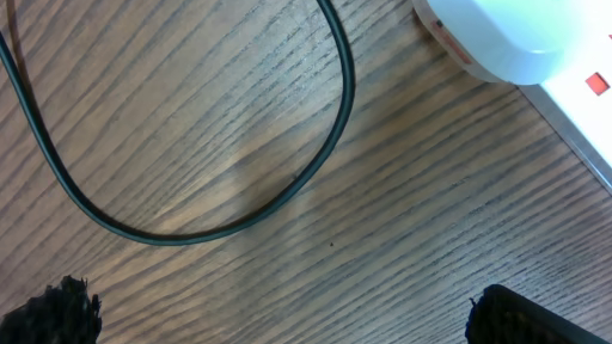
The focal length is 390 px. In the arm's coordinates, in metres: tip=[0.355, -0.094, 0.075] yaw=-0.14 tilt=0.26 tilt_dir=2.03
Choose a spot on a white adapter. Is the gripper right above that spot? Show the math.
White adapter: at (550, 18)
Spot straight below the gripper: (321, 199)
Error right in the picture ~ 0.060 m
Error up in the picture ~ 0.069 m
Picture right, in the arm's axes = (cos(yaw), sin(yaw)) = (cos(-0.14), sin(-0.14)) = (0.990, -0.140)
Picture up, in the arm's axes = (-sin(yaw), cos(yaw)) = (0.140, 0.990)
Move = error right * picture right + error up * picture up = 0.060 * (0.990, -0.140) + 0.069 * (0.140, 0.990) = (0.069, 0.060) m
New position = tip + move = (0.355, -0.094) + (0.069, 0.060) = (0.424, -0.034) m
Length of the move = sqrt(0.069**2 + 0.060**2) = 0.091 m
Lined up (within 0.02 m)? 0.091 >= 0.02, so no
